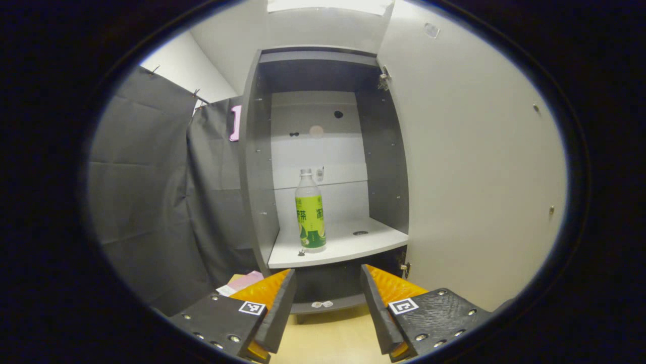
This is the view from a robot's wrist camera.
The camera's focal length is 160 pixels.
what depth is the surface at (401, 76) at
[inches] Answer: 11.6
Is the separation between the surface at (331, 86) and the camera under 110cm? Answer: Yes
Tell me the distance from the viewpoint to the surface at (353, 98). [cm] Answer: 64.3
